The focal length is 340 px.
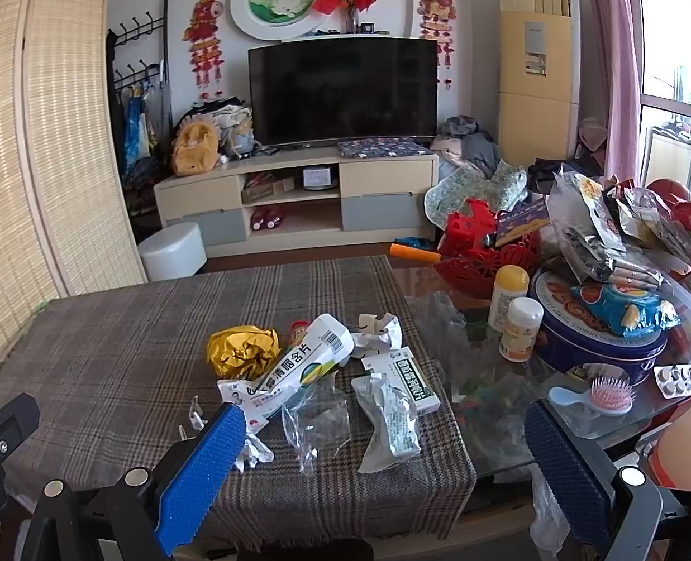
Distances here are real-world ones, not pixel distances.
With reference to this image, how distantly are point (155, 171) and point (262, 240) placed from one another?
2.956ft

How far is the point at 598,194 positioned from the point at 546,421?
2.025ft

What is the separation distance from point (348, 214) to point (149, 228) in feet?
4.377

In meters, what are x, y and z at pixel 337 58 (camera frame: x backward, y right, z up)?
(-1.674, -0.082, 1.274)

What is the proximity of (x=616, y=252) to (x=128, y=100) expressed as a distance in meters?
2.556

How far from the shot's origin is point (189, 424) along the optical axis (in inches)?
15.14

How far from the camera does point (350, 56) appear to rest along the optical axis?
166.8cm

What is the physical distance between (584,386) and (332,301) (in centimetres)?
43.4

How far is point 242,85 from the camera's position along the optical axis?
185.0 centimetres

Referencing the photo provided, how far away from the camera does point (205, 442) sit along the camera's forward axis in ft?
0.285

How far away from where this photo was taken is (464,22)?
1645mm

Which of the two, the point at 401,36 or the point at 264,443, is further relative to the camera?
the point at 401,36

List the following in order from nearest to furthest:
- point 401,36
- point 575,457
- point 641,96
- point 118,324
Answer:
point 575,457
point 118,324
point 641,96
point 401,36

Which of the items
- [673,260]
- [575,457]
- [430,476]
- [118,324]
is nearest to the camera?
[575,457]

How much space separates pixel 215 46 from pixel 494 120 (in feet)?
6.011

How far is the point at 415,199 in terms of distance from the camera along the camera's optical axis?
1.693 metres

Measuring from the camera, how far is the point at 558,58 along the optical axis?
1278 mm

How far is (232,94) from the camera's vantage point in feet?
6.142

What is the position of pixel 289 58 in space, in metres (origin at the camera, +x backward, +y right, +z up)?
(-1.659, -0.354, 1.275)

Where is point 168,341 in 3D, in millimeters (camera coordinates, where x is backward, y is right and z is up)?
(-540, -312, -100)

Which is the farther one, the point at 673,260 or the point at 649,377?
the point at 673,260

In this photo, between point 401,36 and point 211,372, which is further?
point 401,36

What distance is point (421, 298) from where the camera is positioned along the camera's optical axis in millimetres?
630
